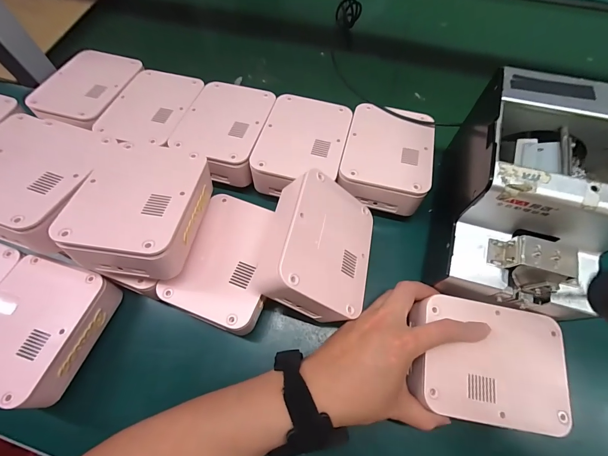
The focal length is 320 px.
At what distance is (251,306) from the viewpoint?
0.296 meters

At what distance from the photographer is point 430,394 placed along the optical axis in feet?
0.851

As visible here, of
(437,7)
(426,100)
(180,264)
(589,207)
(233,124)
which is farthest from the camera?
(437,7)

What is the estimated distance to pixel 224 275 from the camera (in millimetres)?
308

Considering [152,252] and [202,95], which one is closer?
[152,252]

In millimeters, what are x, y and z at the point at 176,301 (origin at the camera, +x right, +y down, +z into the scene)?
(-121, 70, 300)

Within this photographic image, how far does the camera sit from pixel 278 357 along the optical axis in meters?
0.278

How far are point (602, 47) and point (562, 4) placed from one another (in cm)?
10.7

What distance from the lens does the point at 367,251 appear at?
1.072 feet

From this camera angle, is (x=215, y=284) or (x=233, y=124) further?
(x=233, y=124)

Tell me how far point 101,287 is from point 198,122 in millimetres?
212

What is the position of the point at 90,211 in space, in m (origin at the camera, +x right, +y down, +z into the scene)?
(-0.180, -0.014, 0.266)

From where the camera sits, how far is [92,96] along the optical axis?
0.397m

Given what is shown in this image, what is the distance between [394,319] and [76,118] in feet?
1.381

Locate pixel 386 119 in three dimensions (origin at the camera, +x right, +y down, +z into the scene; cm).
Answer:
(10.0, -13.1, 38.2)

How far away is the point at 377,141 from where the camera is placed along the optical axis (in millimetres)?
364

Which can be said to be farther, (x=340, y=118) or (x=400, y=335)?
(x=340, y=118)

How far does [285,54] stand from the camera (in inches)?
20.32

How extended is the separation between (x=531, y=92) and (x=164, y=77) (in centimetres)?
41.6

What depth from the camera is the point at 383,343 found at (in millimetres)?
254

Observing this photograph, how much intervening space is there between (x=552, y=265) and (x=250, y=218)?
0.272 meters

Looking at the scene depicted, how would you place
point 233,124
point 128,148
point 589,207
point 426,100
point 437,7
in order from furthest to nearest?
point 437,7 → point 426,100 → point 233,124 → point 128,148 → point 589,207

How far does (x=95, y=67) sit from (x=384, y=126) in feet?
1.271
